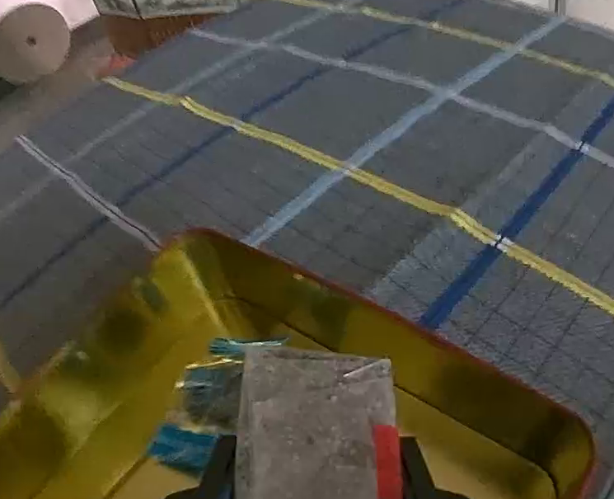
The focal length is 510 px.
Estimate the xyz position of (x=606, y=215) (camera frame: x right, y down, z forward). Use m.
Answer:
(0.161, -0.023, 0.239)

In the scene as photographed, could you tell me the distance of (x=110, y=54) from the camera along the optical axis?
241.6 centimetres

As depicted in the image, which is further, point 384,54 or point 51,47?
point 51,47

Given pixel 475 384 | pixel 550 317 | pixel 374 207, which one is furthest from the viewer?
pixel 374 207

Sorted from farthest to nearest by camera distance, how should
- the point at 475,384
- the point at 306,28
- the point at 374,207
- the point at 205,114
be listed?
1. the point at 306,28
2. the point at 205,114
3. the point at 374,207
4. the point at 475,384

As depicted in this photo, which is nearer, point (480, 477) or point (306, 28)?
point (480, 477)

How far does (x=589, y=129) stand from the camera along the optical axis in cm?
29.3

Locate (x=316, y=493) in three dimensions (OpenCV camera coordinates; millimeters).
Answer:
(2, 50, 95)

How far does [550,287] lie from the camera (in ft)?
0.702

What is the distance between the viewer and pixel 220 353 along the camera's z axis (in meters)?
0.210

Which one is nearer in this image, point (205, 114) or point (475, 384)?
point (475, 384)

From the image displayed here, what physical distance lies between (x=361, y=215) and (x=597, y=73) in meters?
0.255

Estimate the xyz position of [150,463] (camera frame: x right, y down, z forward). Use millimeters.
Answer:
(-65, 87, 188)

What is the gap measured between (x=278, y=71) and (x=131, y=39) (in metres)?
1.856

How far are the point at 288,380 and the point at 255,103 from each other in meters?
0.294

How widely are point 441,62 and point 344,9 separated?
167 millimetres

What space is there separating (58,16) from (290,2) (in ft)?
8.293

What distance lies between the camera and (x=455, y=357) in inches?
5.76

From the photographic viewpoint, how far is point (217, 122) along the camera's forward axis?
364 millimetres

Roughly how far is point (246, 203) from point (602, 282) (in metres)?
0.195

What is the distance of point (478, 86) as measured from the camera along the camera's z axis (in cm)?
34.5

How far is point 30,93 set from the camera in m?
2.374

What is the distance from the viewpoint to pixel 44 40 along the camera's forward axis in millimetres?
2393
